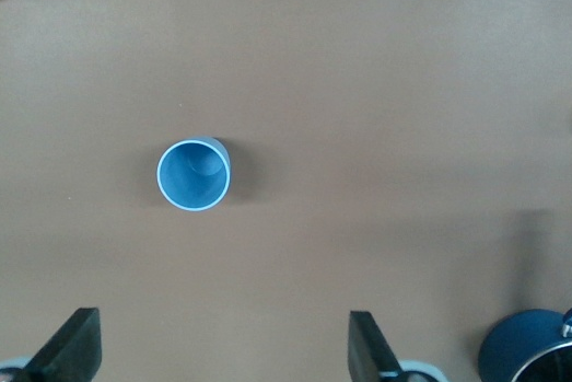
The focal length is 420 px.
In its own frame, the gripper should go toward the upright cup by 2.6 inches left and 0.2 inches up.
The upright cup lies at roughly 21.2 inches from the camera.
